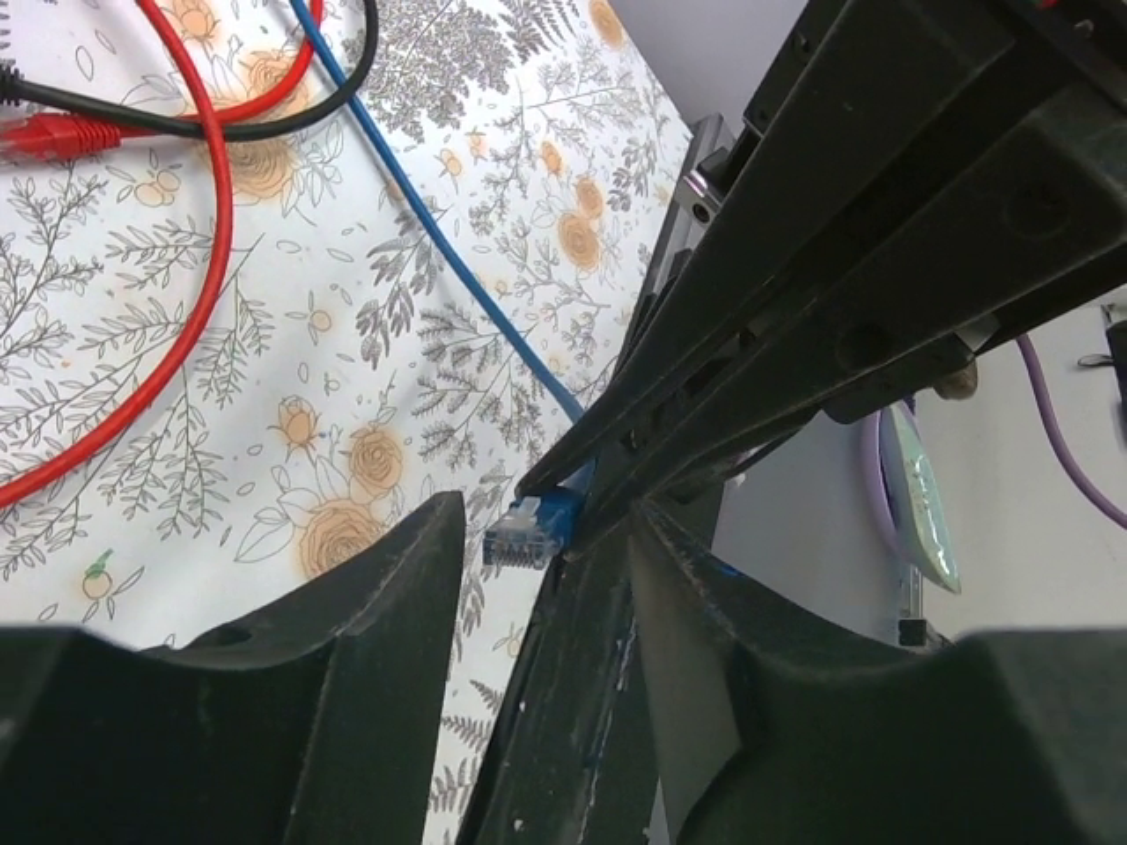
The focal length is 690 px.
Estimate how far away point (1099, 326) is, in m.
2.356
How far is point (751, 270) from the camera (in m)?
0.126
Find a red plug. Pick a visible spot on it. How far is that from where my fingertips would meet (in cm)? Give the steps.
Where the fingertips would meet: pixel (543, 512), depth ≈ 14.9 cm
Red plug: pixel (44, 136), depth ≈ 21.9 cm
Ahead = object depth - fingertip depth = 21.9 - 14.9 = 7.0 cm
Right of the fingertips ≈ -16.1 cm
Down from the fingertips ≈ -11.2 cm
Total distance = √(ahead² + right² + down²) = √(7.0² + (-16.1)² + (-11.2)²) = 20.8 cm
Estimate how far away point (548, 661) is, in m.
0.354
